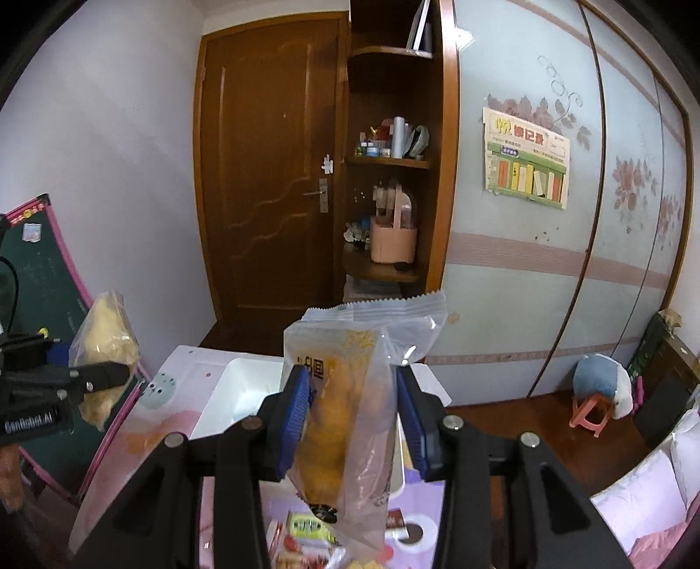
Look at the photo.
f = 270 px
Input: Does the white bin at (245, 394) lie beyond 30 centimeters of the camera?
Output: Yes.
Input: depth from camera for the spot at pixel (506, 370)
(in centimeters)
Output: Its depth is about 114.1 centimeters.
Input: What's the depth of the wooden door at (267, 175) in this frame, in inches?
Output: Maybe 51.9 inches.
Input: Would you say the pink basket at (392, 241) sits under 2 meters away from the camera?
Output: Yes.
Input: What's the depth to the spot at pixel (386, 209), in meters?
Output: About 0.961 meters.
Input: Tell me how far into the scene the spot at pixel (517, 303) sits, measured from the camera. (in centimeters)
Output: It's about 95.9 centimeters away.
